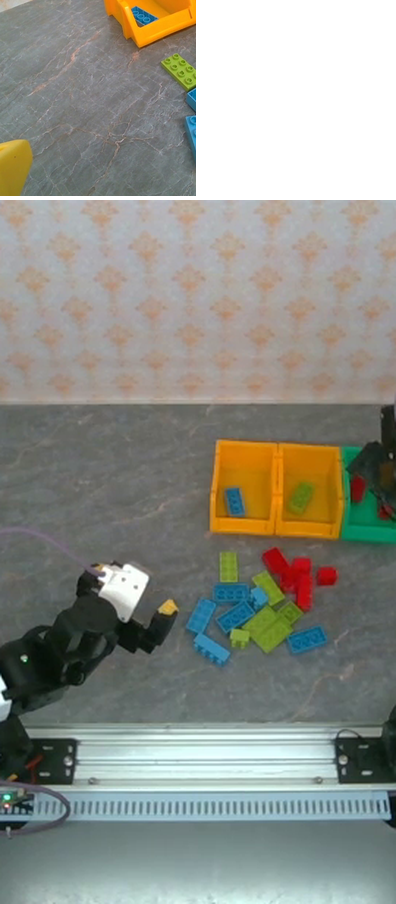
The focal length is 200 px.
how much do we translate the arm in the plane perpendicular to the gripper's axis to target the blue brick at (x=141, y=15)
Measure in centimeters. right by 2.5, up by 1.8
After going 47cm forward, am I still short of the blue brick at (x=141, y=15)? (Y/N) N
